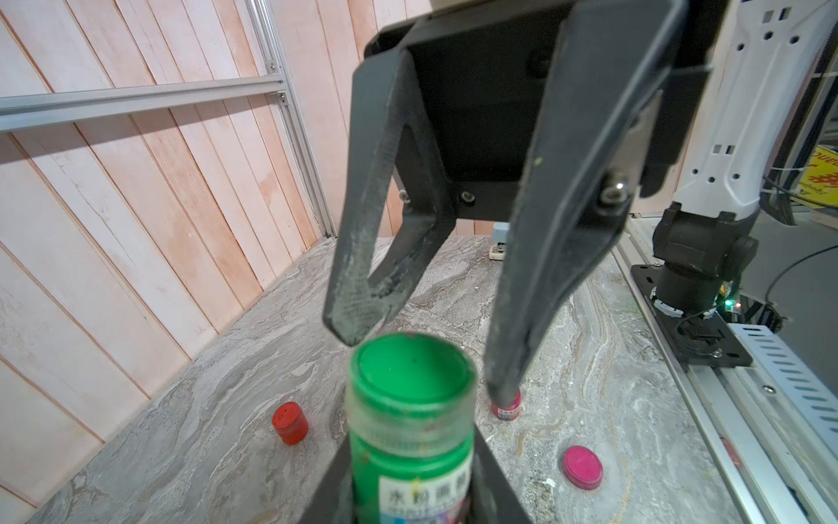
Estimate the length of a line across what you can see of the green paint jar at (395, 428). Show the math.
Real size ≈ 2.8 cm
Edge pixels: (349, 428), (473, 428)
Apparent size = 473 - 349 = 124 px
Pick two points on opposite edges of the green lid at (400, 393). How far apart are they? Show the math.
Real size ≈ 2.9 cm
Edge pixels: (347, 389), (474, 400)
Apparent size = √((474 - 347)² + (400 - 389)²) = 127 px
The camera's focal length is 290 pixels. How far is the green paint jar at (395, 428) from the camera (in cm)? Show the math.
Depth = focal length · real size / apparent size = 290 · 2.8 / 124 = 6.5 cm
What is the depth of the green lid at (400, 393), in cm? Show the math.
Depth = focal length · real size / apparent size = 290 · 2.9 / 127 = 6.6 cm
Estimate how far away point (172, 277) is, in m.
0.490
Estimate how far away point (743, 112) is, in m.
0.282
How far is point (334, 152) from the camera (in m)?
0.745
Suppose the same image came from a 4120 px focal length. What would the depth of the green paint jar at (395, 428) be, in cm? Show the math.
Depth = focal length · real size / apparent size = 4120 · 2.8 / 124 = 93.0 cm
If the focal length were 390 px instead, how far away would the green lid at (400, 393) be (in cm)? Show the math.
Depth = focal length · real size / apparent size = 390 · 2.9 / 127 = 8.9 cm
